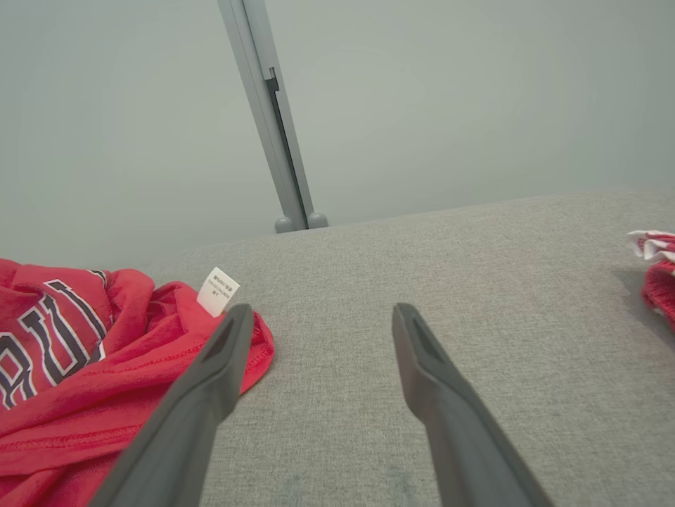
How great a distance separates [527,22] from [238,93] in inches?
18.11

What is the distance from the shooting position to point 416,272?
0.913ft

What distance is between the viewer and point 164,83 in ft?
1.977

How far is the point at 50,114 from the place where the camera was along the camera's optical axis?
0.632 meters

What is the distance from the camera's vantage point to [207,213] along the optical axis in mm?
741

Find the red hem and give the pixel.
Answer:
(255, 360)

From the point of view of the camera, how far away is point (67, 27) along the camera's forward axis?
1.823 feet

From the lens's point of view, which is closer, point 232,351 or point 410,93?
point 232,351

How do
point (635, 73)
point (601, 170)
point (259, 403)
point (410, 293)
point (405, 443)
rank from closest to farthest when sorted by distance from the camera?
point (405, 443)
point (259, 403)
point (410, 293)
point (635, 73)
point (601, 170)

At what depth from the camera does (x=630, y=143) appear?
61.8cm

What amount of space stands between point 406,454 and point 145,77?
699mm

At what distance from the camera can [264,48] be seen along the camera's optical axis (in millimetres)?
572

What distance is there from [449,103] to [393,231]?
357mm

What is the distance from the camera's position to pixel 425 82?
586mm

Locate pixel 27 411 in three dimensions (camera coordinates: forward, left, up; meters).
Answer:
(0.160, 0.162, -0.082)

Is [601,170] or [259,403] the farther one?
[601,170]

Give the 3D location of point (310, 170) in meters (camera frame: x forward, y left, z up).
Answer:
(0.677, 0.054, 0.159)

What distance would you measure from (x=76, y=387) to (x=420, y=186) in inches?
24.63
